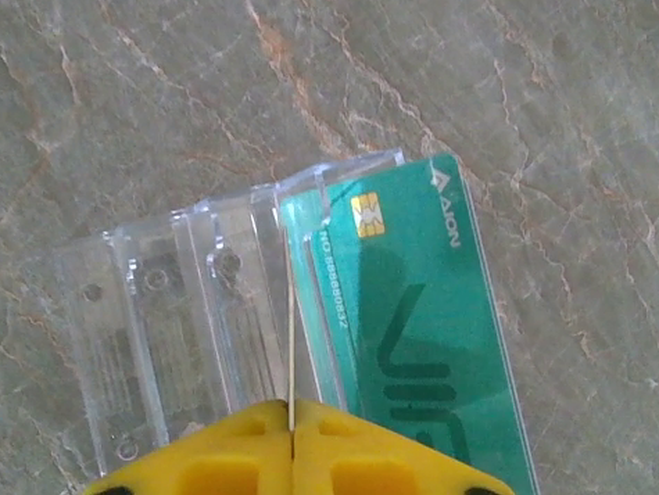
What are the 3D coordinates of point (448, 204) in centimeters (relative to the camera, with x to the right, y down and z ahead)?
(2.8, -1.0, 12.9)

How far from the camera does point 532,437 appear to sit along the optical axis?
0.847 feet

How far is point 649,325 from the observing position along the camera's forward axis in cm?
28.0

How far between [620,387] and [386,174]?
0.206 meters

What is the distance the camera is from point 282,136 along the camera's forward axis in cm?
22.8

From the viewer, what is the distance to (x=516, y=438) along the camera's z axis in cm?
12.9

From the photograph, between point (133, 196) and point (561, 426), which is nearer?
point (133, 196)

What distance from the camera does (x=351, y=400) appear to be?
15.2 cm

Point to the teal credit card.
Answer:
(423, 326)

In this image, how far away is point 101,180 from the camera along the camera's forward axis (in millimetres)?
207

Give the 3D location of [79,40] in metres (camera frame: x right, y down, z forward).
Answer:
(-0.099, -0.082, 0.206)

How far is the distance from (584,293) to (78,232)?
231 mm

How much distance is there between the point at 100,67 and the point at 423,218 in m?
0.151

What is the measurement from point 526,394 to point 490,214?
0.279 feet

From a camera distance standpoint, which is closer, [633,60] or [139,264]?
[139,264]

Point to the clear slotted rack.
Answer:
[158,326]

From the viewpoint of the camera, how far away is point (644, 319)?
0.917 ft

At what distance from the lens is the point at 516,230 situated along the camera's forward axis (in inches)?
10.24
